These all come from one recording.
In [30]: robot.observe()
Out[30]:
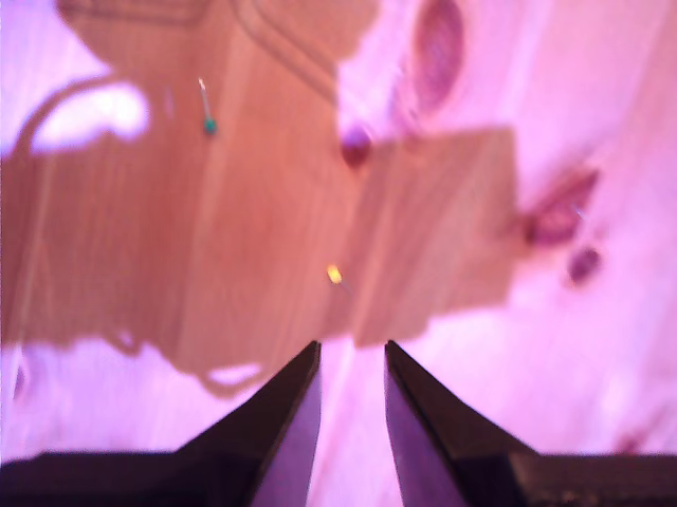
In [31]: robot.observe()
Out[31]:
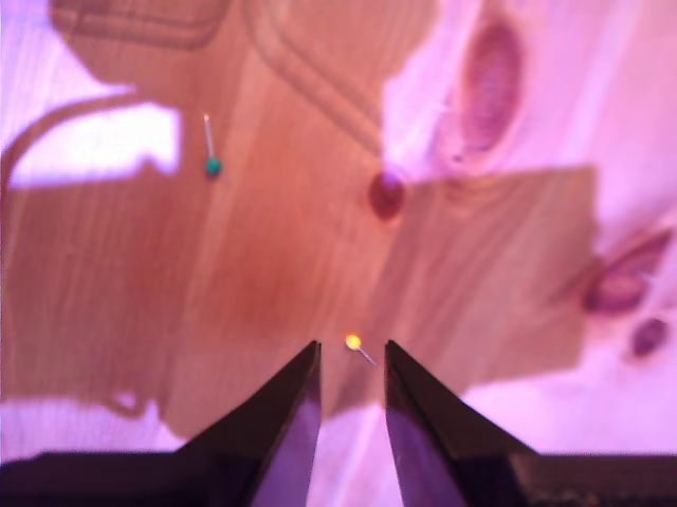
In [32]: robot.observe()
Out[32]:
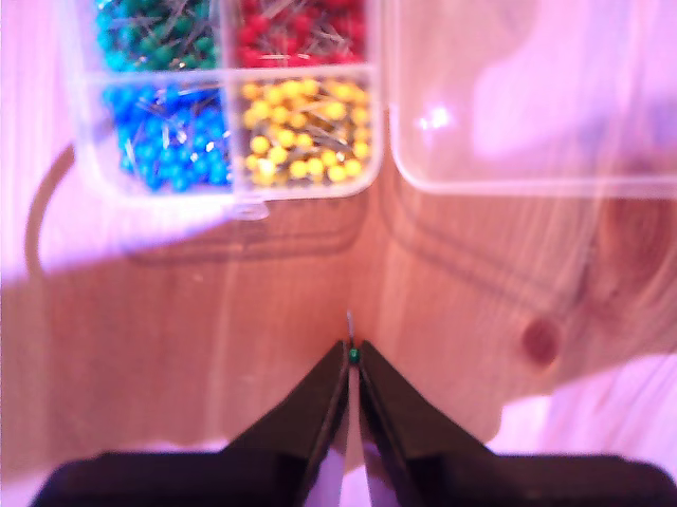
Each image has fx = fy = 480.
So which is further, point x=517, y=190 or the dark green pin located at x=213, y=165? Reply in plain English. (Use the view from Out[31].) Of point x=517, y=190 and the dark green pin located at x=213, y=165, the one farther from the camera is point x=517, y=190.
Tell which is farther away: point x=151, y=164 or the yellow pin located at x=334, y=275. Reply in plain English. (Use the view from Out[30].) Checking point x=151, y=164 against the yellow pin located at x=334, y=275, the farther from the camera turns out to be the yellow pin located at x=334, y=275.
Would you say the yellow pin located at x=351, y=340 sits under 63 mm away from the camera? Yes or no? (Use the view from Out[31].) no
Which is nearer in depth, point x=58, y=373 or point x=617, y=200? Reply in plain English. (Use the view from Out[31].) When point x=58, y=373 and point x=617, y=200 are compared by distance to the camera, the closer is point x=58, y=373.
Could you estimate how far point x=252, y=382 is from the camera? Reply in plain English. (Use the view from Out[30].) The z-distance from the camera to point x=252, y=382 is 176 mm.
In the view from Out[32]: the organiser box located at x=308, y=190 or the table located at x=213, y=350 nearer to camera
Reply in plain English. Of the organiser box located at x=308, y=190 and the table located at x=213, y=350, the lower depth value goes to the organiser box.
